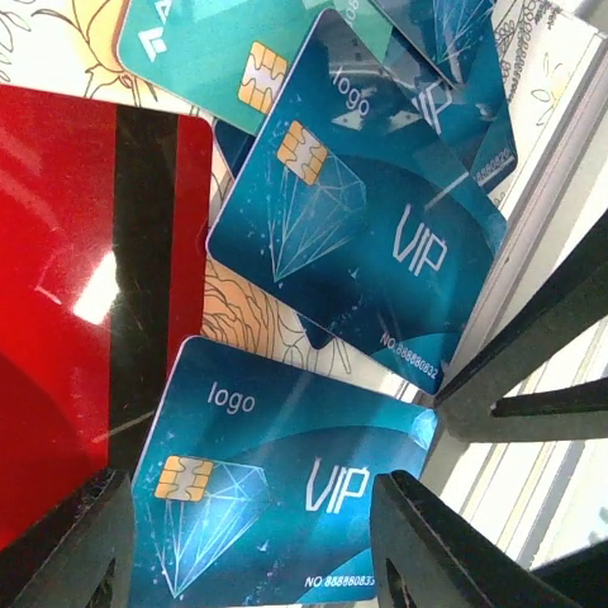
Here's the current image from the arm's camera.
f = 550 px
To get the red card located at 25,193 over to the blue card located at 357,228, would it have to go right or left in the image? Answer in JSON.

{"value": "right"}

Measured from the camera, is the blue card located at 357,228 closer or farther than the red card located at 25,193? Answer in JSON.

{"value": "farther"}

